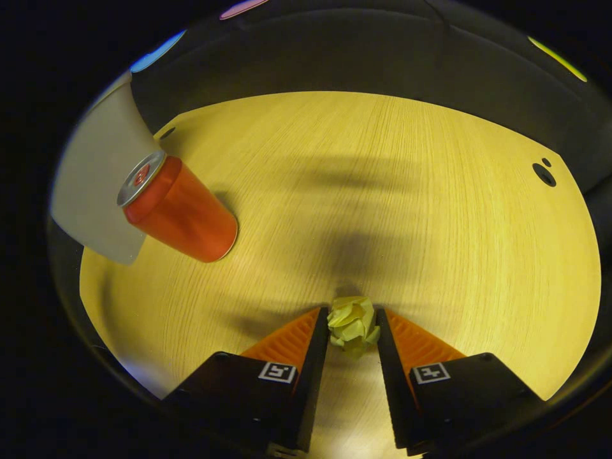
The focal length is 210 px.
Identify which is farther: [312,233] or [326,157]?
[326,157]

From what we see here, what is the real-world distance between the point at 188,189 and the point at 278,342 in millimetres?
118

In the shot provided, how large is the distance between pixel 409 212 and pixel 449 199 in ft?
0.166

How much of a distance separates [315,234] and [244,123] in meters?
0.274

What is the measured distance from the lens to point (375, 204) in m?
0.176

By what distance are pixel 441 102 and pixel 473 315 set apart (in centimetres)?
39.3

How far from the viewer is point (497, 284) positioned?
0.373ft

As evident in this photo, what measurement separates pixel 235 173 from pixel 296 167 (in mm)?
80

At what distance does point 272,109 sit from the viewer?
304 mm

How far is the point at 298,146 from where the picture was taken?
23.4 centimetres

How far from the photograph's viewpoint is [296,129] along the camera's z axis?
0.834ft

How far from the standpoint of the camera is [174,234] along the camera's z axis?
12.5cm

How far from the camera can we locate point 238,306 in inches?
6.30

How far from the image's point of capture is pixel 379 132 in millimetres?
221

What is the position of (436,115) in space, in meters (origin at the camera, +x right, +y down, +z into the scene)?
(0.196, -0.218, 0.229)

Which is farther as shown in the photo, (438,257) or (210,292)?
(210,292)

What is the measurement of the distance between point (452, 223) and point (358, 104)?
0.261 meters

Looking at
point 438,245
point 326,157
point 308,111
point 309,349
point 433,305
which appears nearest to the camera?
point 309,349

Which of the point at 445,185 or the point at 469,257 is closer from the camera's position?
the point at 469,257

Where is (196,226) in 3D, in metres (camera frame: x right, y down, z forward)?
(-0.081, -0.003, 0.134)

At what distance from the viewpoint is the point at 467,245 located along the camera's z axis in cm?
13.8

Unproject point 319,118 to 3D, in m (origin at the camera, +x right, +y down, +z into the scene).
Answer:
(0.011, -0.184, 0.258)

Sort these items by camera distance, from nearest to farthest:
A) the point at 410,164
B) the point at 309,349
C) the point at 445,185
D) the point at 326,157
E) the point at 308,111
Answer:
the point at 309,349 → the point at 445,185 → the point at 410,164 → the point at 326,157 → the point at 308,111
